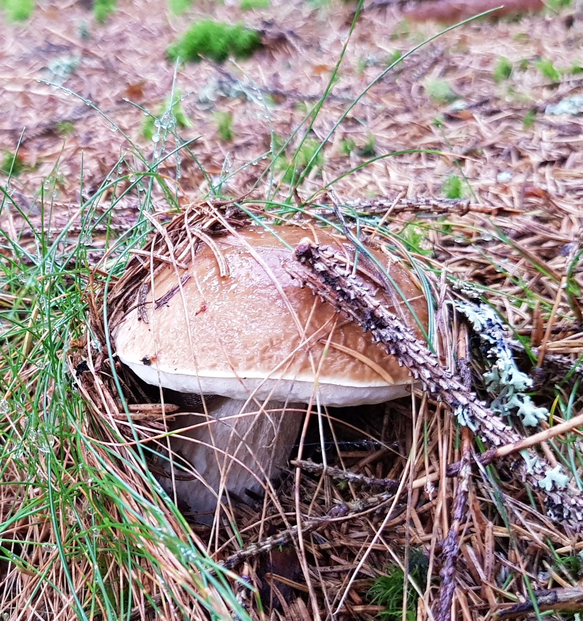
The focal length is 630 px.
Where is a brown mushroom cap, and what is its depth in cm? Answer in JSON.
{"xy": [259, 329], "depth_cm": 21.6}
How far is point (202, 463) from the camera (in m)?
0.263
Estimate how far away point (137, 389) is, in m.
0.266
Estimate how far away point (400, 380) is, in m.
0.217
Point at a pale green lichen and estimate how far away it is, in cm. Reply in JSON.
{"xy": [503, 367], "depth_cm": 23.0}
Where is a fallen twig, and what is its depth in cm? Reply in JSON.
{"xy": [345, 474], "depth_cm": 22.9}
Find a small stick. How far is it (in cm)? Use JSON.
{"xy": [395, 338], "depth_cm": 20.8}
